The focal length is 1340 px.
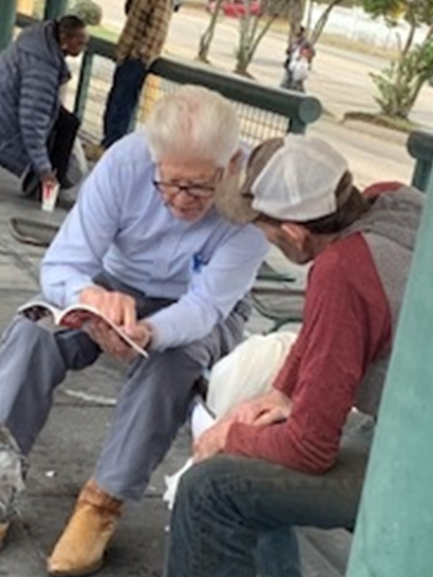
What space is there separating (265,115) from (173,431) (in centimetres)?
360

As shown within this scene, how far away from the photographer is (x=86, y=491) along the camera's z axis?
3770mm

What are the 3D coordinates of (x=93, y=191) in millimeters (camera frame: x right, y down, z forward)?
(-348, -276, 3801)

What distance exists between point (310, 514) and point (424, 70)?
2237cm

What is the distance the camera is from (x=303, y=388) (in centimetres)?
281

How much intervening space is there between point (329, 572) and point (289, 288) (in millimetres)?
2046

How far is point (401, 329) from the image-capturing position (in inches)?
75.6

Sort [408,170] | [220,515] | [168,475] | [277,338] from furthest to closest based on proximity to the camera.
[408,170]
[168,475]
[277,338]
[220,515]

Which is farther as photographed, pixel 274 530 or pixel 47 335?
pixel 47 335

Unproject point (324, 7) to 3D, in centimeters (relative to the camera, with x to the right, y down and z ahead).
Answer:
(282, -736, 3523)

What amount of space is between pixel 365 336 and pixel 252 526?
1.62ft

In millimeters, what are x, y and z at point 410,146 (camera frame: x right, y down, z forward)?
(801, -586, 5564)

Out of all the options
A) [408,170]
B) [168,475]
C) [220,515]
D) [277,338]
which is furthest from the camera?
[408,170]

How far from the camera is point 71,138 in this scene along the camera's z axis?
910 centimetres

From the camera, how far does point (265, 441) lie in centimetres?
292

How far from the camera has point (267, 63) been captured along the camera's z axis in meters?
35.6

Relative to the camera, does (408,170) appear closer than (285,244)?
No

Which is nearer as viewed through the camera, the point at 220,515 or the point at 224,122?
the point at 220,515

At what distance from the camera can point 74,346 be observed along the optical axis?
3.84 meters

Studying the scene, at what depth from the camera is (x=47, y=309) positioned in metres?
3.74

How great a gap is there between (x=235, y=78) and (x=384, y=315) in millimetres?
4892

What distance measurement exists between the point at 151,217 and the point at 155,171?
158 millimetres

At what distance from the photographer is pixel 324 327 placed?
9.15 ft
